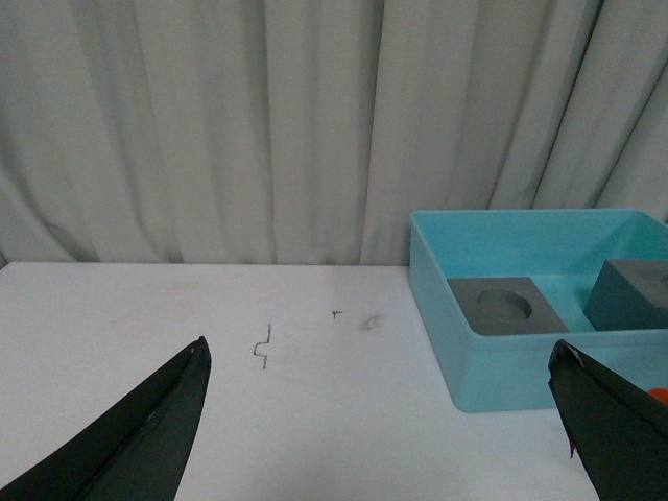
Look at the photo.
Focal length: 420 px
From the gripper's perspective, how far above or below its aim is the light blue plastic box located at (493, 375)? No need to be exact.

0.20 m down

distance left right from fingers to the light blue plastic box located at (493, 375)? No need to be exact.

0.13 m right

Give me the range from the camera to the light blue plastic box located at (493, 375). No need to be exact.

0.36 m

